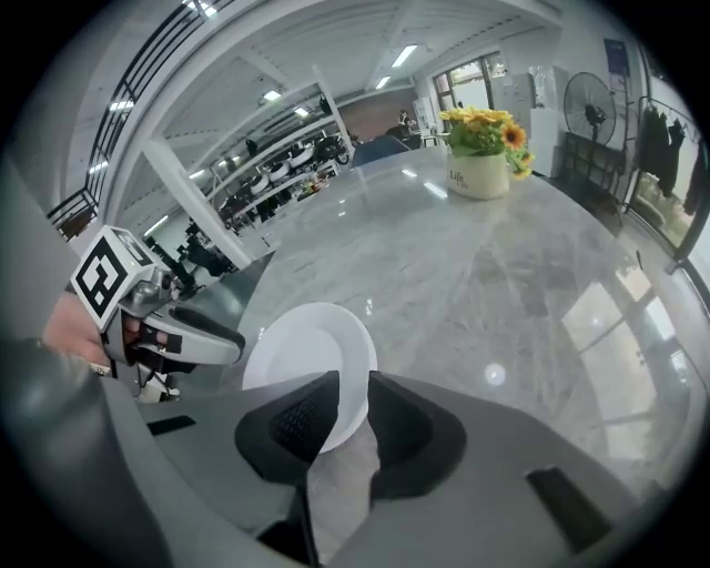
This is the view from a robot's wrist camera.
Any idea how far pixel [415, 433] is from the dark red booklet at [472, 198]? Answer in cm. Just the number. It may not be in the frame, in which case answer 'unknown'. unknown
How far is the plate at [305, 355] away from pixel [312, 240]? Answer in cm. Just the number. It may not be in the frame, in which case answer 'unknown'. 26.2
